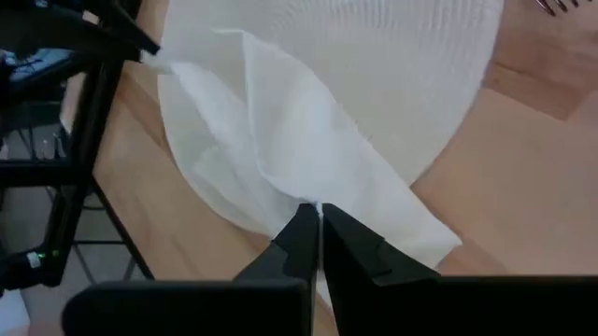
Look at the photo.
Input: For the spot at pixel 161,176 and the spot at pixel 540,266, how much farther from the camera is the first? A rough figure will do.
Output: 227 mm
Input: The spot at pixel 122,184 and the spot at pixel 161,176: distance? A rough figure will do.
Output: 108 mm
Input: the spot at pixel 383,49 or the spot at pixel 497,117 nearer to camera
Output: The spot at pixel 497,117
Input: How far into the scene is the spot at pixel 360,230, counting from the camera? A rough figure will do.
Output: 82 mm
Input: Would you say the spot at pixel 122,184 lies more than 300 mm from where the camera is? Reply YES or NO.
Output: YES
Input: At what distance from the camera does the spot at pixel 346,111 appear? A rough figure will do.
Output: 242 mm
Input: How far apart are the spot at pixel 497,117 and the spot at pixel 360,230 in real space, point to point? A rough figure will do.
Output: 153 mm
